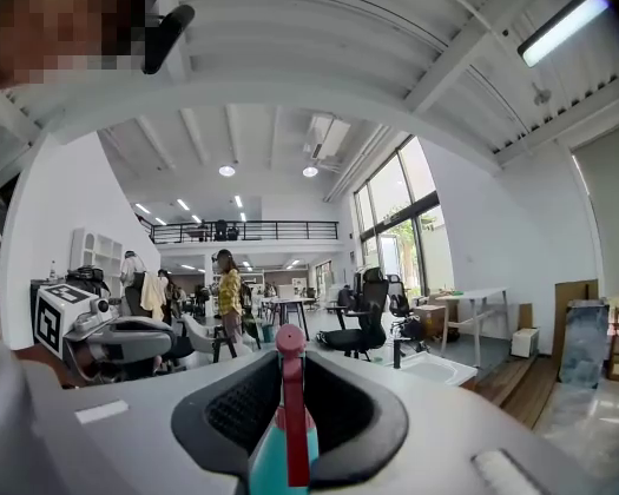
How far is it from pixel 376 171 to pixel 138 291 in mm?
6340

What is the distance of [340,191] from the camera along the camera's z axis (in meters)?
7.003

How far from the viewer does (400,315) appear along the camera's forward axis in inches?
120.77

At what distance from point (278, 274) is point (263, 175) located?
14.476ft

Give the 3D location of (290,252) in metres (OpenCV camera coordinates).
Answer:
(-0.728, 0.205, 6.873)

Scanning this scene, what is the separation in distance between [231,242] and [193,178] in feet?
11.123

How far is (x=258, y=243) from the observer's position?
645.3 cm

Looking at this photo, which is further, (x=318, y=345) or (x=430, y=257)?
(x=430, y=257)

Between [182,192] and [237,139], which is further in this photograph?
[182,192]

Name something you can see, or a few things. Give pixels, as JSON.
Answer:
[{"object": "bottle", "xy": [269, 475]}]

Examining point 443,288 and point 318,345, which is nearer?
point 318,345

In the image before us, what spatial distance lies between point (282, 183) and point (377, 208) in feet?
13.279

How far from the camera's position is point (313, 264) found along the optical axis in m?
8.012

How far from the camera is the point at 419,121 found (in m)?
1.373

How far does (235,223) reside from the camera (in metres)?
6.862

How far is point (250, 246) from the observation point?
6361 millimetres

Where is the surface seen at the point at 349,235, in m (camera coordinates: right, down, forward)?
(1.508, -0.470, 6.686)

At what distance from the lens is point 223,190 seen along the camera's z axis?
22.282 feet
